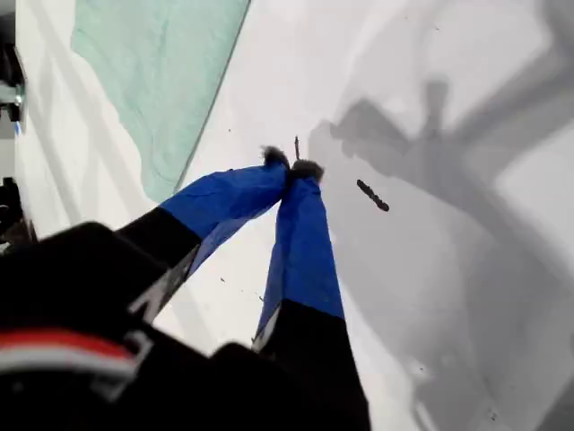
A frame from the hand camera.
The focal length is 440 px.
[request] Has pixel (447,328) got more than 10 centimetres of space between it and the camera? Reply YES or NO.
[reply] YES.
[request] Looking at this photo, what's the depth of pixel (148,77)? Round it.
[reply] 28 centimetres.
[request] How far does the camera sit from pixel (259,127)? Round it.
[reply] 21 centimetres.
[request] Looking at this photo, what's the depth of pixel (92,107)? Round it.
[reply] 37 centimetres.
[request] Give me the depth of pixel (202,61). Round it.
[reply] 23 centimetres.
